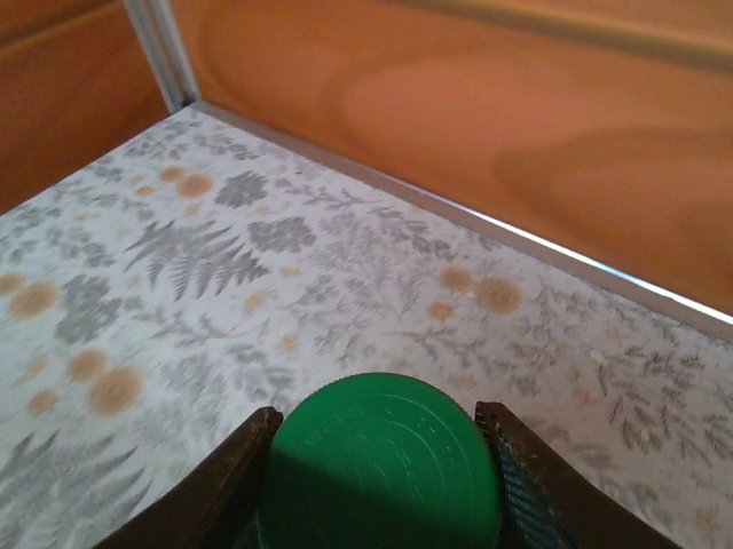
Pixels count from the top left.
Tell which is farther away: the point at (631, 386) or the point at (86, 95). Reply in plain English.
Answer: I think the point at (86, 95).
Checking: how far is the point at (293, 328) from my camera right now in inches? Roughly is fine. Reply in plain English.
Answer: That's 15 in.
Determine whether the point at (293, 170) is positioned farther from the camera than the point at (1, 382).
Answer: yes
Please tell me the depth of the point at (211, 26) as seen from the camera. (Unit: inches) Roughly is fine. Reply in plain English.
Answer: 22 in from the camera.
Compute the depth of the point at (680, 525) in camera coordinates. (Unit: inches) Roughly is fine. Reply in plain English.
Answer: Estimated at 11 in.
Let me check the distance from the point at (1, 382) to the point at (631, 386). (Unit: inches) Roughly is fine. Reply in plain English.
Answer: I'd say 20 in.
